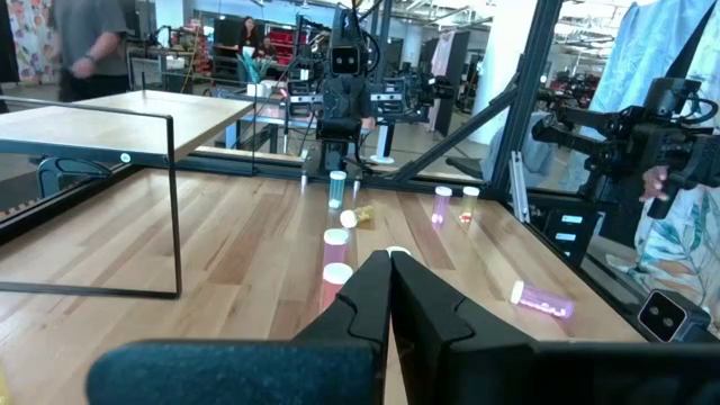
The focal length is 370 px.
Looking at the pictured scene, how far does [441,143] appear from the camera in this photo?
29.03 inches

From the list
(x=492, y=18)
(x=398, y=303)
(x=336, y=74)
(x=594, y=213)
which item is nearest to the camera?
(x=398, y=303)

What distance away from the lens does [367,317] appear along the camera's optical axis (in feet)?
0.216

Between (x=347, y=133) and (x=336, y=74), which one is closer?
(x=336, y=74)

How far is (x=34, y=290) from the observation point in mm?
346

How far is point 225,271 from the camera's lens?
418 millimetres

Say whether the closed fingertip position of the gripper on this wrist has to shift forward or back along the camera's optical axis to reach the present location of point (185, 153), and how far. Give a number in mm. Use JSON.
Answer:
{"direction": "forward", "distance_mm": 239}

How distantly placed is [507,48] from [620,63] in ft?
3.320

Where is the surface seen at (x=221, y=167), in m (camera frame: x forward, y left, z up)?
(0.735, 0.286, 0.078)

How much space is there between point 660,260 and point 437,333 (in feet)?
10.294

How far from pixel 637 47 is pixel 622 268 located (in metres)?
1.542

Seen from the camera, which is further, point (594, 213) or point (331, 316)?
point (594, 213)

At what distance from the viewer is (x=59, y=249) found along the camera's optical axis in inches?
16.30

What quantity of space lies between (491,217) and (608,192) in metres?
0.330

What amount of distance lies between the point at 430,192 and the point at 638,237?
2.634 metres

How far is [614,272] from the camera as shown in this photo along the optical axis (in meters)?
2.421

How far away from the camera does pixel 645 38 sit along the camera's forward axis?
2425 millimetres

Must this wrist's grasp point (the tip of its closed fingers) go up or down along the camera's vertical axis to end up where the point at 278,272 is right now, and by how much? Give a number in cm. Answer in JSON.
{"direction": "down", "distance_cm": 6.0}

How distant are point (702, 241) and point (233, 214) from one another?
2.838 meters

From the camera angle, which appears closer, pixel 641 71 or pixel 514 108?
pixel 514 108

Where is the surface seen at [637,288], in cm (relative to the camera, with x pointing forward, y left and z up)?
(227.0, -173.3, -52.3)

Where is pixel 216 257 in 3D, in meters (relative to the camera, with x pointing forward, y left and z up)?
(0.444, 0.178, -0.063)

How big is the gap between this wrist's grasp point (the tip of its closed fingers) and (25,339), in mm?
350

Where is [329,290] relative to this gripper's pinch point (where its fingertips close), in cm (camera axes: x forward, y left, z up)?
(22.7, 4.1, -6.0)

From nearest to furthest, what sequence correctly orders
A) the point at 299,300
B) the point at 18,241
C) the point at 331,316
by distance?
the point at 331,316 → the point at 299,300 → the point at 18,241

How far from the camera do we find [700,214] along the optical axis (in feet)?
7.375

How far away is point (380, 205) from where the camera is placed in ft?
2.217
